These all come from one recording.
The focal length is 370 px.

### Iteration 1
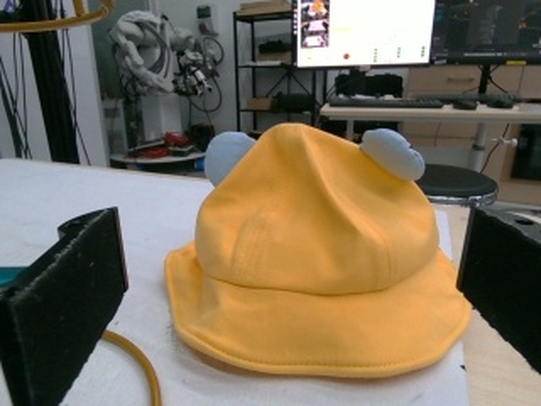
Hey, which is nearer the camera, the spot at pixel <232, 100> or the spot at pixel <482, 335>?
the spot at pixel <482, 335>

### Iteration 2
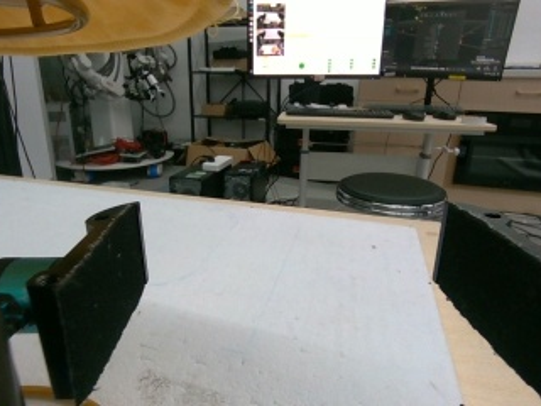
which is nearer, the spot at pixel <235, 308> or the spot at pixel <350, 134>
the spot at pixel <235, 308>
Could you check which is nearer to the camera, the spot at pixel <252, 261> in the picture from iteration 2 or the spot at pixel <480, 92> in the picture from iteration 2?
the spot at pixel <252, 261> in the picture from iteration 2
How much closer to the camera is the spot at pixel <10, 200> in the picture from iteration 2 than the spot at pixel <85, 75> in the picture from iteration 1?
175cm
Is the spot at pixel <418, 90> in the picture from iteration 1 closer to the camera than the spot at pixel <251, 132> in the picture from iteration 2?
yes
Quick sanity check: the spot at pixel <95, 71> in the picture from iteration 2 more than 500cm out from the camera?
no
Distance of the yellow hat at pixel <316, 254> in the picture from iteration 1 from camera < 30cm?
yes
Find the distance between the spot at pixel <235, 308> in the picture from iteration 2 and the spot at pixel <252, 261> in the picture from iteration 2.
7cm
